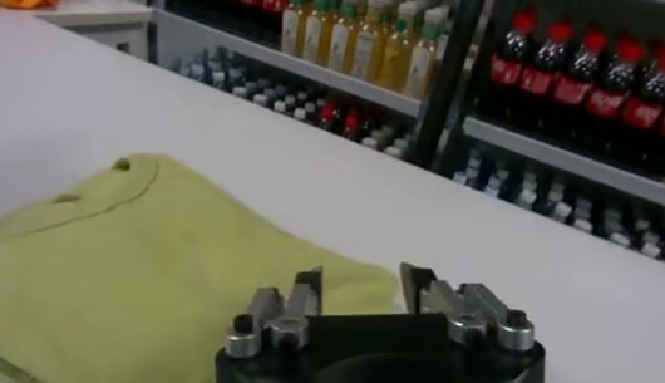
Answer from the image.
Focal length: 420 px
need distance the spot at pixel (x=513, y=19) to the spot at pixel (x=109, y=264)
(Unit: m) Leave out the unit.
0.865
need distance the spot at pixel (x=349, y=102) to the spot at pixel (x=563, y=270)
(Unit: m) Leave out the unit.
0.914
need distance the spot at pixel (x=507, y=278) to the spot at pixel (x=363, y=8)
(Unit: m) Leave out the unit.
0.828
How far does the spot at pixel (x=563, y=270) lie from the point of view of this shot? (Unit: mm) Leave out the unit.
388
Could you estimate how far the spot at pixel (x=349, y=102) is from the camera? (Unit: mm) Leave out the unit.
1220
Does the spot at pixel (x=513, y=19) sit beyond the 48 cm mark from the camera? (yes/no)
yes
